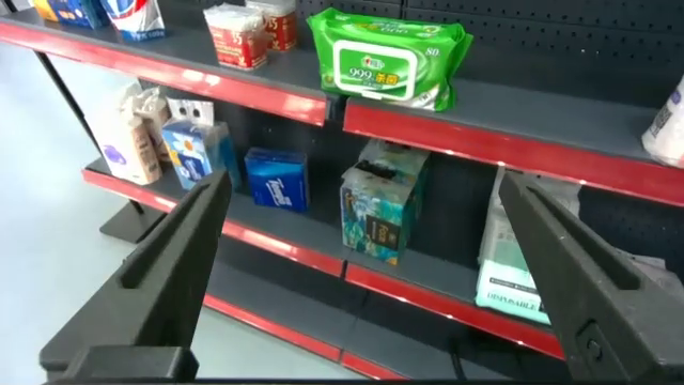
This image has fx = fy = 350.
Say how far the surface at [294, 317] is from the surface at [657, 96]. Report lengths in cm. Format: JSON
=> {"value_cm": 94.5}
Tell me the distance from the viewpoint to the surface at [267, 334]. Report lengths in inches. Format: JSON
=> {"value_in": 44.0}
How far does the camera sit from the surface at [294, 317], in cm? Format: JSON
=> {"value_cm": 104.3}
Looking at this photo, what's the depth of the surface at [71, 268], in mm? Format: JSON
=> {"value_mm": 1316}
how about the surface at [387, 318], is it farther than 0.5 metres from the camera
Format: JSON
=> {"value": true}
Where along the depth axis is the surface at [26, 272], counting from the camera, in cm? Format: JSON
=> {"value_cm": 129.4}
